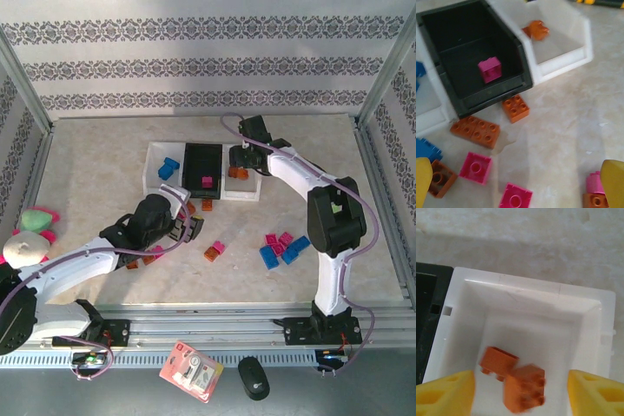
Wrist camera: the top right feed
forward distance from the fingertips along the gripper's axis to the black tray located at (508, 89) (inches)	6.6
